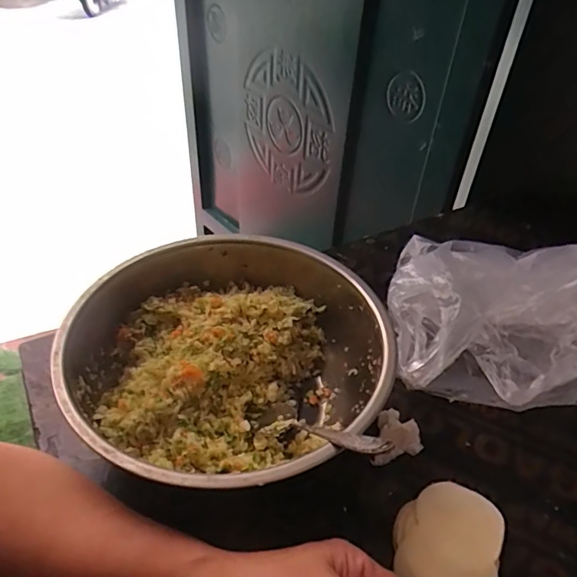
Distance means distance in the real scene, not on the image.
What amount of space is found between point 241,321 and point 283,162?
57.1cm

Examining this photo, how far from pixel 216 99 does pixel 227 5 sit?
17.6 centimetres

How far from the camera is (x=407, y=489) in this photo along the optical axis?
1.219ft

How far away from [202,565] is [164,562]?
0.023 m

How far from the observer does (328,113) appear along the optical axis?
805 mm

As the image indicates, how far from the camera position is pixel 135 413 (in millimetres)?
358

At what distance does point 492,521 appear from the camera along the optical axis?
33.8 centimetres

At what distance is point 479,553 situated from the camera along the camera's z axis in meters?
0.322

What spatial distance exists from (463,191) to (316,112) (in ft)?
0.953

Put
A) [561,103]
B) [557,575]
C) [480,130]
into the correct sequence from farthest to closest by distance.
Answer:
1. [561,103]
2. [480,130]
3. [557,575]

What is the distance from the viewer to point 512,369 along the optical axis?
1.437 ft

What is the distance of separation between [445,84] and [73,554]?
611 millimetres

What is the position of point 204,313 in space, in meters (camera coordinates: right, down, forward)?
(-0.074, 0.022, 0.432)

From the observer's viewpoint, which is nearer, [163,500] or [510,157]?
[163,500]

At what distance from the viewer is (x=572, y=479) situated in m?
0.383

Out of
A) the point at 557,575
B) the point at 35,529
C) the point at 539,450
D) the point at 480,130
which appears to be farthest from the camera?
the point at 480,130

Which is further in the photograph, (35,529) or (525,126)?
(525,126)

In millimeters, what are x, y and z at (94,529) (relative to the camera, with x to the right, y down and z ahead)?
(-115, 144, 285)

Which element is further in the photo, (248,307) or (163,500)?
(248,307)

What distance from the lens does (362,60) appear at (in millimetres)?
714

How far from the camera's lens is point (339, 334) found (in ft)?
1.476

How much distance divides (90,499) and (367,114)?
656mm

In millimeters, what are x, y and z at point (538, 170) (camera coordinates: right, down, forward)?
(390, -183, 793)
